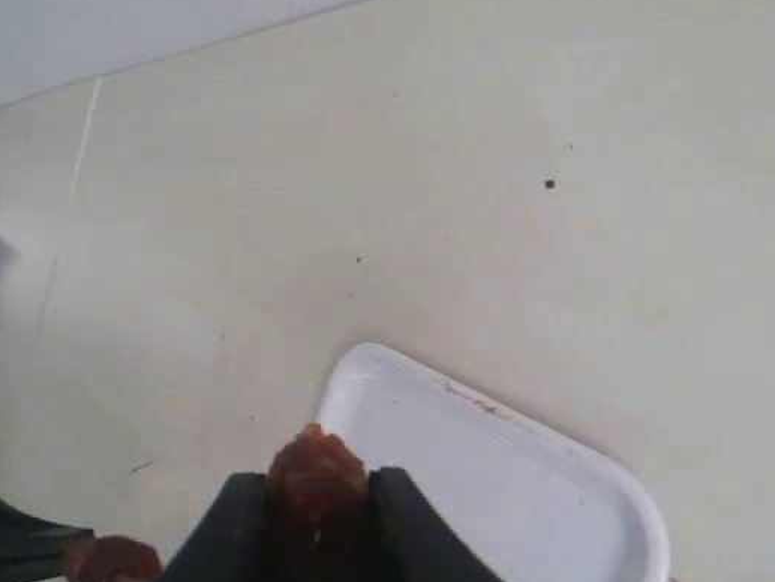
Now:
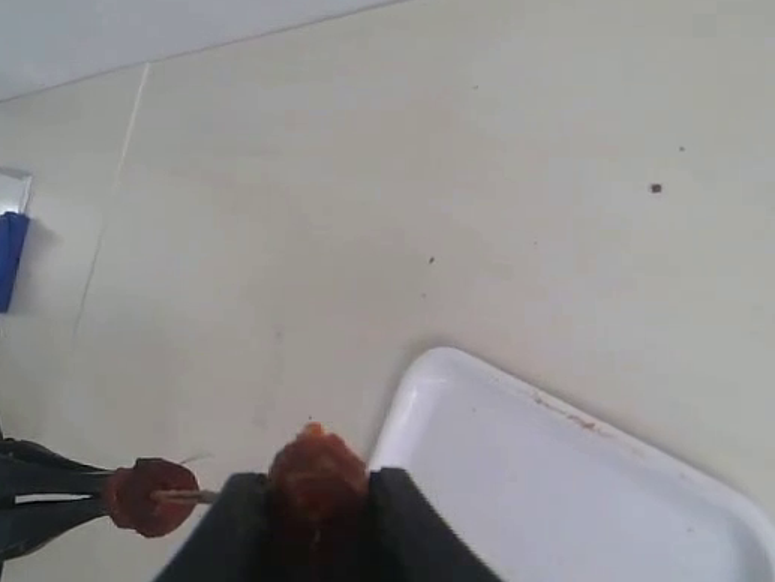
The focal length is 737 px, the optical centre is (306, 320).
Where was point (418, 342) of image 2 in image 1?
[347, 339]
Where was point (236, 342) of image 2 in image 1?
[184, 348]
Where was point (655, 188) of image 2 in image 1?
[549, 184]
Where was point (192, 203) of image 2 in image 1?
[142, 214]
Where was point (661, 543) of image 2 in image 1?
[555, 516]
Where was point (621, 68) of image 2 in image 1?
[517, 73]
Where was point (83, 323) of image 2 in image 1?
[42, 336]
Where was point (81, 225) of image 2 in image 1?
[40, 240]
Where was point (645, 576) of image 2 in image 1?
[542, 548]
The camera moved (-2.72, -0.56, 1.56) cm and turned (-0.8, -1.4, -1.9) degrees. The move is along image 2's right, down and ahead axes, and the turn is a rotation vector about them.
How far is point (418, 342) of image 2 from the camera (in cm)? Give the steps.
Match in image 1: (347, 339)
Lens distortion: small
Corrected for the turn = (347, 339) rotated by (0.8, 1.4, 1.9) degrees = (365, 330)
Parallax in x = 365 - 418 = -53 px
Pixels from centre = 365 - 306 = 59 px
Depth = (focal length × move right - pixels from centre × move ahead) / parallax = (737 × (-2.72) - 59 × 1.56) / (-53) = (-2004.64 - 92.04) / (-53) = -2096.68 / (-53) = 39.6 cm
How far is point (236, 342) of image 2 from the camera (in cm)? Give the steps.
Match in image 1: (184, 348)
Lens distortion: small
Corrected for the turn = (184, 348) rotated by (0.8, 1.4, 1.9) degrees = (202, 334)
Parallax in x = 202 - 236 = -34 px
Pixels from centre = 202 - 306 = -104 px
Depth = (focal length × move right - pixels from centre × move ahead) / parallax = (737 × (-2.72) - (-104) × 1.56) / (-34) = (-2004.64 - (-162.24)) / (-34) = -1842.4 / (-34) = 54.2 cm
